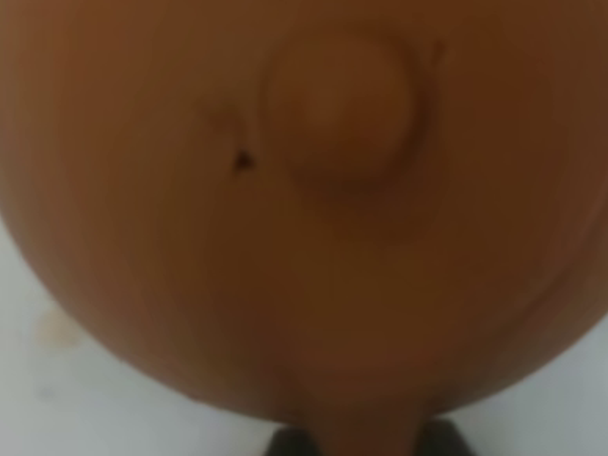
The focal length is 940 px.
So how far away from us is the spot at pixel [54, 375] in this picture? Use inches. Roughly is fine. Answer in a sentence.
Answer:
The spot at pixel [54, 375] appears at a camera distance of 10 inches.
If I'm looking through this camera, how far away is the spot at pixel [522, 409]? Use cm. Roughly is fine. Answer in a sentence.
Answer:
In camera coordinates, the spot at pixel [522, 409] has a depth of 28 centimeters.
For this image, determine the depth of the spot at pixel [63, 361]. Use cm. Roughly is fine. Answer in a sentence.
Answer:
The spot at pixel [63, 361] appears at a camera distance of 24 centimeters.
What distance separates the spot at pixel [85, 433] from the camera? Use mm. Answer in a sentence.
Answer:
Looking through the camera, the spot at pixel [85, 433] is about 248 millimeters away.
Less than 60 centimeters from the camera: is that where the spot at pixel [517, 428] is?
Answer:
Yes
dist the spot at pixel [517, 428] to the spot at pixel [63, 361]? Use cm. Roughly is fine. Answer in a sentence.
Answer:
The actual distance between the spot at pixel [517, 428] and the spot at pixel [63, 361] is close to 13 centimeters.
